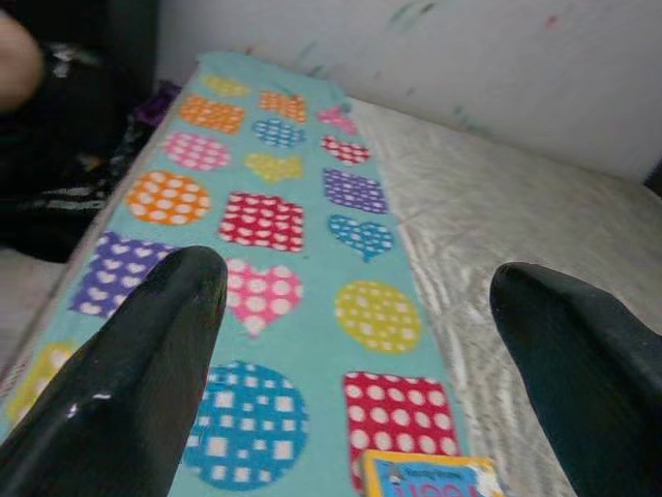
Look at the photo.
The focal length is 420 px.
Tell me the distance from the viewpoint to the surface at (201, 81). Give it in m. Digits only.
1.012

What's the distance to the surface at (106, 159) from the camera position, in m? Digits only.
1.084

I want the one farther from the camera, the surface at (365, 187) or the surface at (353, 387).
surface at (365, 187)

